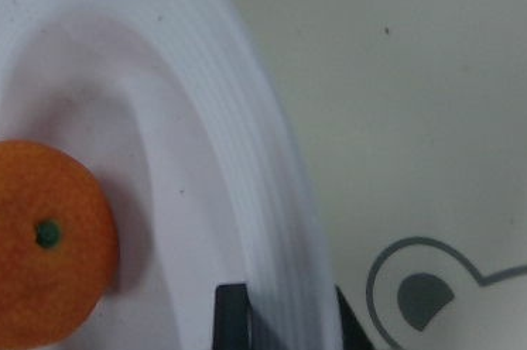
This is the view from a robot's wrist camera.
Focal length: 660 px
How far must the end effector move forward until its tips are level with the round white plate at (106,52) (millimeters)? 48 millimeters
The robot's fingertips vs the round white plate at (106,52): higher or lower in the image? lower
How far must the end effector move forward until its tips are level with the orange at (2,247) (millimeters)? 32 millimeters
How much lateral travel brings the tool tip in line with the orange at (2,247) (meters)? left 0.079 meters
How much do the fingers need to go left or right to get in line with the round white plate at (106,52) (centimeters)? left 5.1 centimeters
